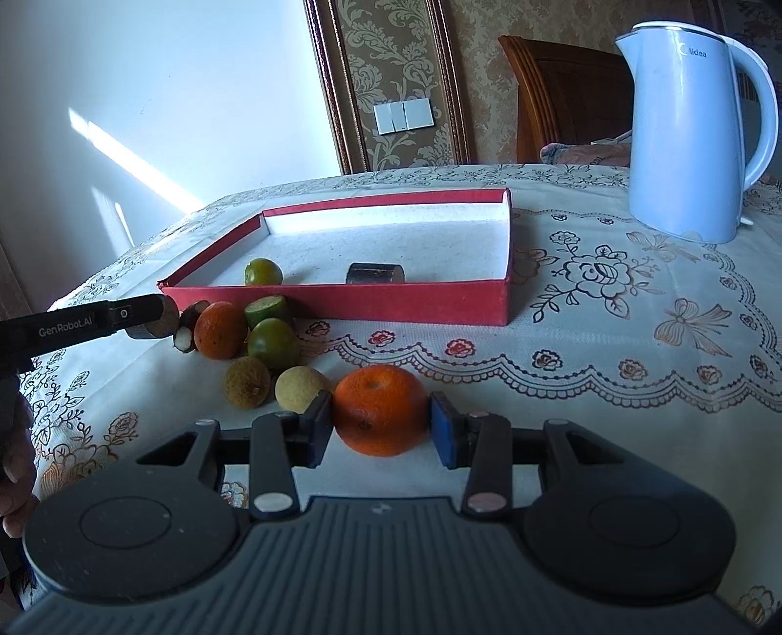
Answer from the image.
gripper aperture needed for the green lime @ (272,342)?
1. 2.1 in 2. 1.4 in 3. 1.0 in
2
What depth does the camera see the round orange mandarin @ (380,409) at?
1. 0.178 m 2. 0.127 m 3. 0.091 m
2
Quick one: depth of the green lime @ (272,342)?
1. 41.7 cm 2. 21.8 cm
2
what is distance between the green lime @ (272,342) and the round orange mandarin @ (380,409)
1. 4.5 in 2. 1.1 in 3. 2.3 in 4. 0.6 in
1
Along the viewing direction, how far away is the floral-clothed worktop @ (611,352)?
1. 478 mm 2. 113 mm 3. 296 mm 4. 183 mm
4
